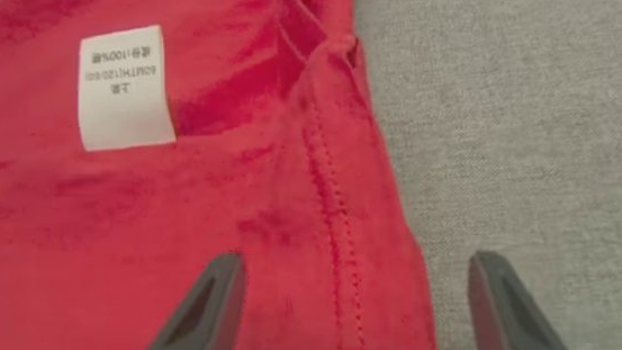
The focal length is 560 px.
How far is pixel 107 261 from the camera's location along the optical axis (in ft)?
0.470

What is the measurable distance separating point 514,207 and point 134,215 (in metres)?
0.098

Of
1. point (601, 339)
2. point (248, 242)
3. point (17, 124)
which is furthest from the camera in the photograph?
point (17, 124)

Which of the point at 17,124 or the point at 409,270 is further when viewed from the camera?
the point at 17,124

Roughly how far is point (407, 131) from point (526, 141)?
33 mm

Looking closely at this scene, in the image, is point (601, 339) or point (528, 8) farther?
point (528, 8)

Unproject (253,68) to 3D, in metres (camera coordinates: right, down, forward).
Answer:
(-0.017, -0.032, 0.172)

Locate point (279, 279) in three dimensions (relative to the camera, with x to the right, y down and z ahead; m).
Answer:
(-0.007, 0.023, 0.121)

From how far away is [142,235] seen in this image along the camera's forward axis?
0.145 meters

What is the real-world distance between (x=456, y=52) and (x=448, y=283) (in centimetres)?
8.6

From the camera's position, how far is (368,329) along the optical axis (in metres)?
0.108

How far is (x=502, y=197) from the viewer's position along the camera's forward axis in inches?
5.36

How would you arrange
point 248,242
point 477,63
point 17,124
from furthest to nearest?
point 17,124
point 477,63
point 248,242

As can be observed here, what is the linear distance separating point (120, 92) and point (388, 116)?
0.243ft

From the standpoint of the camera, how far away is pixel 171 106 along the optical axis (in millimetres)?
155

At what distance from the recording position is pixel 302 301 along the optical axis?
11.6 centimetres

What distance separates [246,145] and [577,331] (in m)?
0.092

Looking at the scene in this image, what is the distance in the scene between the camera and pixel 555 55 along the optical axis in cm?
16.9

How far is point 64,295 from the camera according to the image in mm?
140

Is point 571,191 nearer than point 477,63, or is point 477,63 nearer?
point 571,191

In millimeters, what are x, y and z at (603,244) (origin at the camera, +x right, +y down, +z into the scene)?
(67, 16, 122)

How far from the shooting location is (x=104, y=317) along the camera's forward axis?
0.133 m
